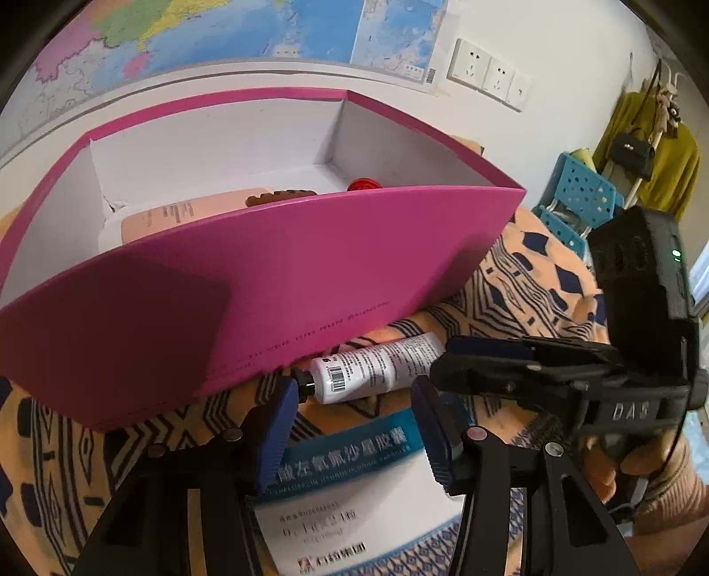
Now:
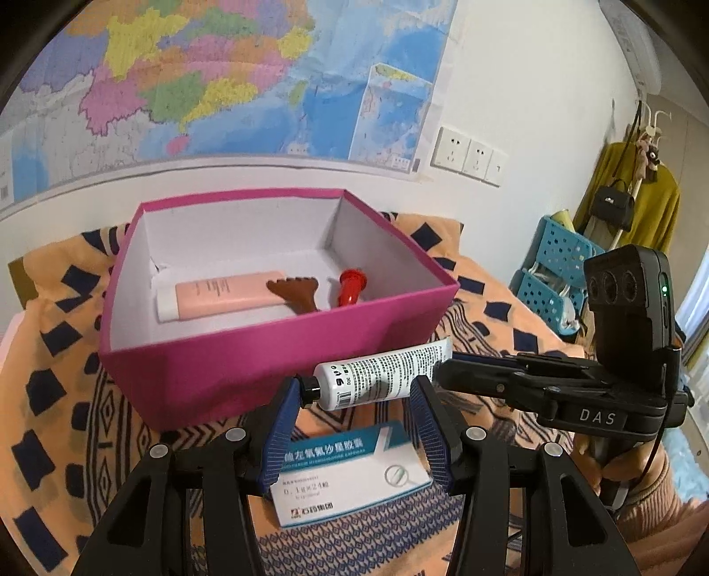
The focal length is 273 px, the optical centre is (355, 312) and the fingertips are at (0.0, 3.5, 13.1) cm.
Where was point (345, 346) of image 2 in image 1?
[360, 260]
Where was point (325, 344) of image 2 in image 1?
[329, 263]
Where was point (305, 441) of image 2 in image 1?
[314, 438]
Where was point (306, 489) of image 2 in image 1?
[320, 526]
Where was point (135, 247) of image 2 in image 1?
[74, 177]
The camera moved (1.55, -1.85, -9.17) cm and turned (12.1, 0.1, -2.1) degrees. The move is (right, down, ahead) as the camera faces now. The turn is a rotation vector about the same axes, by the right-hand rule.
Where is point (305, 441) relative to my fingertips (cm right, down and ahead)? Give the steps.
Same point in image 1: (314, 438)
Lens distortion: small
Without the rotation = (314, 438) rotated by (-12.1, -0.1, 2.1) degrees = (302, 515)
Shift in y = 515 - 441 = 74 px
Pixels from centre = 515 - 312 = 203 px
Depth = (focal length * move down - pixels from centre * move ahead) / shift = (273 * (-1.85) - 203 * (-9.17)) / 74 = (-505.05 - (-1861.51)) / 74 = 1356.46 / 74 = 18.3 cm
Right of the camera ~ -3.8 cm
Down from the camera ~ 9.5 cm
Offset = (right, down, depth) - fingertips = (-3.8, 9.5, 18.3) - (0.0, 3.5, 13.1) = (-3.8, 6.0, 5.2) cm
Between the fingers? no
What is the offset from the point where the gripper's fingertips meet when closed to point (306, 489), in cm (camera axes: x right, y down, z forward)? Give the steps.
Same point in image 1: (320, 526)
Lens distortion: large, but it has little effect on this depth
Without the rotation = (320, 526) rotated by (-12.1, -0.1, 2.1) degrees = (301, 638)
Shift in y = 638 - 489 = 149 px
Pixels from centre = 638 - 312 = 326 px
Depth = (focal length * move down - pixels from centre * move ahead) / shift = (273 * (-1.85) - 326 * (-9.17)) / 149 = (-505.05 - (-2989.42)) / 149 = 2484.37 / 149 = 16.7 cm
Right of the camera ~ -3.6 cm
Down from the camera ~ 13.0 cm
Offset = (right, down, depth) - fingertips = (-3.6, 13.0, 16.7) - (0.0, 3.5, 13.1) = (-3.6, 9.5, 3.6) cm
Between the fingers? no
